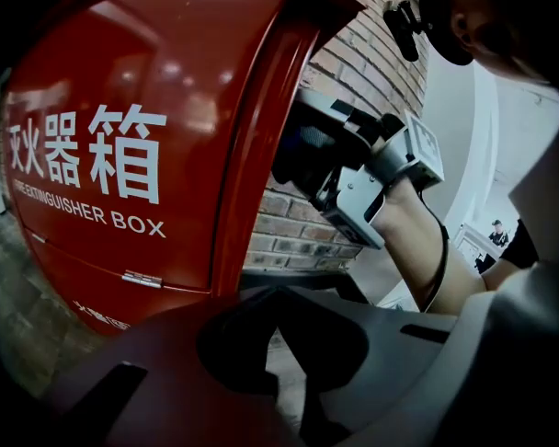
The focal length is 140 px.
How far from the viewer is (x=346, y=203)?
108 mm

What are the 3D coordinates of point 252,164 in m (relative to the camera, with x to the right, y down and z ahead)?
(-0.013, -0.029, 0.063)

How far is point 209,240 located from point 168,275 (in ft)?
0.160

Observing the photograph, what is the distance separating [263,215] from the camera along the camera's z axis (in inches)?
13.26

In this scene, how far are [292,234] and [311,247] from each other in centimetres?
9.1

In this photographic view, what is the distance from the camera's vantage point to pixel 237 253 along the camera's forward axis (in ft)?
0.287

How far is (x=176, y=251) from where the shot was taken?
0.074 meters

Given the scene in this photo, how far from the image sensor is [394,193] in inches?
4.31

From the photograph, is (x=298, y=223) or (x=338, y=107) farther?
(x=298, y=223)

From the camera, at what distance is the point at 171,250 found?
0.239 feet

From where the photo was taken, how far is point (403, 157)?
0.281ft

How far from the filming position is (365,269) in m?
0.486

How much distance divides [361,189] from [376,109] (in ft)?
1.175

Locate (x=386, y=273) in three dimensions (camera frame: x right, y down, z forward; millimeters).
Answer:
(377, 179, 408)

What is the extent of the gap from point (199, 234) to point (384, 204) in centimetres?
15.6

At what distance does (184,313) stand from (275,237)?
12.85 inches

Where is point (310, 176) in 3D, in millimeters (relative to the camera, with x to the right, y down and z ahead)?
(35, -55, 153)

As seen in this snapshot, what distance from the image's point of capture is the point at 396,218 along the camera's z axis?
11.3 centimetres

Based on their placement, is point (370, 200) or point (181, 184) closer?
point (181, 184)

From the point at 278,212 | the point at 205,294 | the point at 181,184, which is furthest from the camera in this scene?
the point at 278,212

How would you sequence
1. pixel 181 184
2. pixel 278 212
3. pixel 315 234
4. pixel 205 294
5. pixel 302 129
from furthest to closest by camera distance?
pixel 315 234
pixel 278 212
pixel 302 129
pixel 205 294
pixel 181 184

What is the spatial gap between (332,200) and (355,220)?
0.028m

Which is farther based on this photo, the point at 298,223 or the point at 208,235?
the point at 298,223
